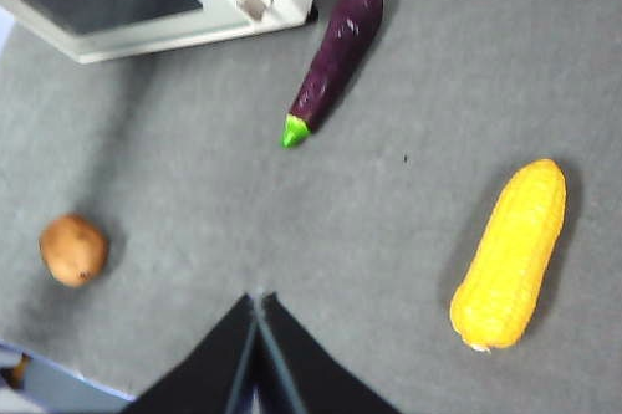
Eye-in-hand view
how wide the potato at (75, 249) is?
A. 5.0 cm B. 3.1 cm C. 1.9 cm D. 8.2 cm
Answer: D
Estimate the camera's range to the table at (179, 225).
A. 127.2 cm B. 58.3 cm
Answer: B
